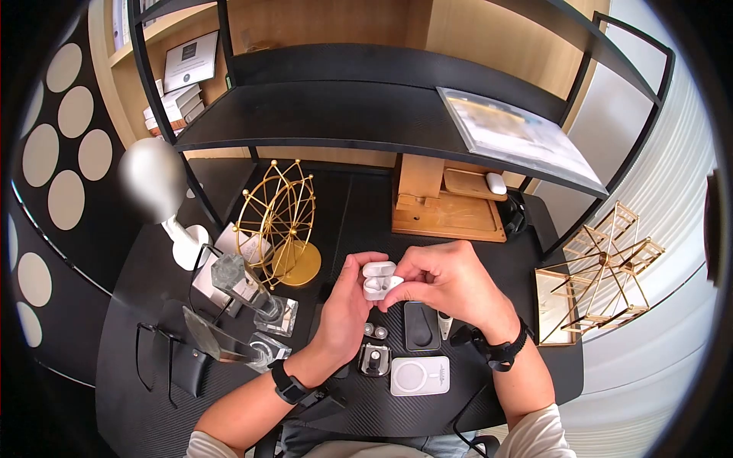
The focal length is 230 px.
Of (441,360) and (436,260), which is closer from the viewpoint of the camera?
(436,260)

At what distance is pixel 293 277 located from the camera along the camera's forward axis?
40.3 cm

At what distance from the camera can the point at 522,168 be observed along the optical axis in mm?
245

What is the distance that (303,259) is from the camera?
1.385 ft

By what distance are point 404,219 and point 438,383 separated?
0.329 meters

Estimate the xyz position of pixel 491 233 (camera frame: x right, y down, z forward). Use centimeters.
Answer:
(28.5, 1.1, 48.3)

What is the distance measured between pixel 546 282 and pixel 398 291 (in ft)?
1.369

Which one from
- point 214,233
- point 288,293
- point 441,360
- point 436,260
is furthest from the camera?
point 214,233

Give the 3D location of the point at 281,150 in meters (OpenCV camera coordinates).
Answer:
(-0.258, -0.235, 0.648)

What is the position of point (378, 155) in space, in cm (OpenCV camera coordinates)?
(3.6, -21.4, 66.3)

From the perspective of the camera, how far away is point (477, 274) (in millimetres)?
211

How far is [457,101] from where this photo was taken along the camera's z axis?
341 millimetres

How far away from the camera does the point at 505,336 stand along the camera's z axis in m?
0.209

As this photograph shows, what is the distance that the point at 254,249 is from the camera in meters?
0.423

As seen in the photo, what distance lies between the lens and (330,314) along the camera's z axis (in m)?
0.231

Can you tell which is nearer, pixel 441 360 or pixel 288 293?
pixel 441 360

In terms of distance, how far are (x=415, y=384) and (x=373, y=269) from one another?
0.669 ft

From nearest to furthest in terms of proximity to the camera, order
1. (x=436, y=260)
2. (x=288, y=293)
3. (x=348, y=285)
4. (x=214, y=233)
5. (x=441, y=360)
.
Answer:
(x=436, y=260)
(x=348, y=285)
(x=441, y=360)
(x=288, y=293)
(x=214, y=233)

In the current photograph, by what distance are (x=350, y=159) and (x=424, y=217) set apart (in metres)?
0.286

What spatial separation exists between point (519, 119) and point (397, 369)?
19.43 inches

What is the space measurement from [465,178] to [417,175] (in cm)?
12.6

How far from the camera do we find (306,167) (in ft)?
1.978
